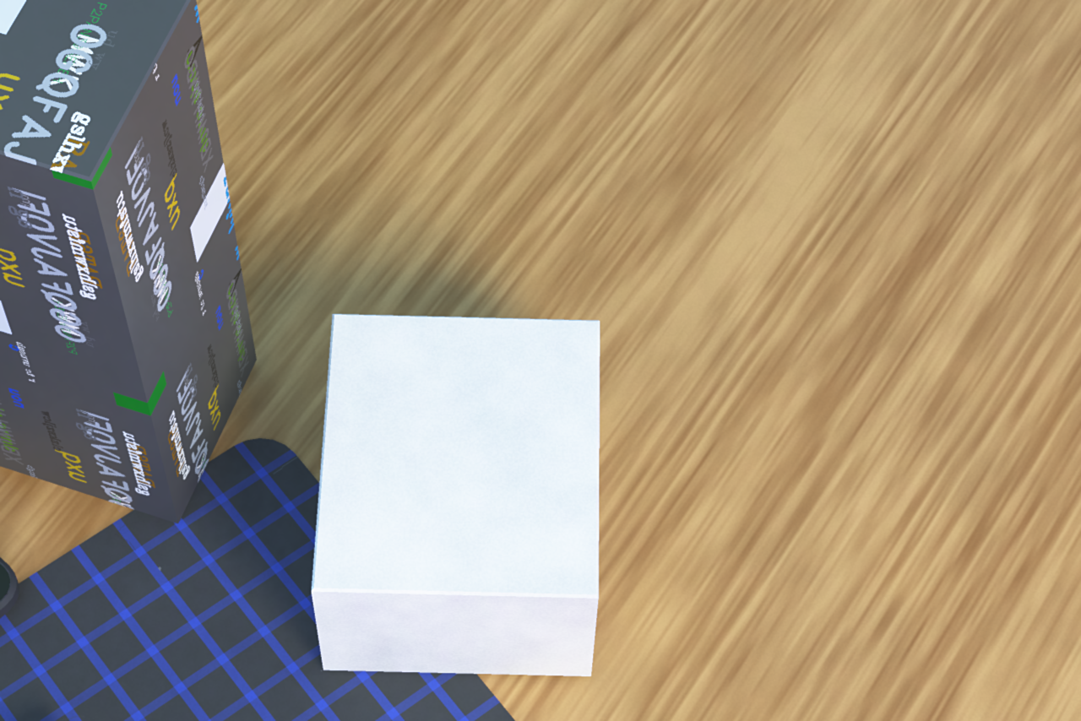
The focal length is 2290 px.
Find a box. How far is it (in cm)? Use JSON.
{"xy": [459, 496], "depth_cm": 74.5}
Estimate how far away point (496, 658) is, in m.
0.77
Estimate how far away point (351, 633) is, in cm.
75.4
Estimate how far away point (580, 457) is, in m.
0.75
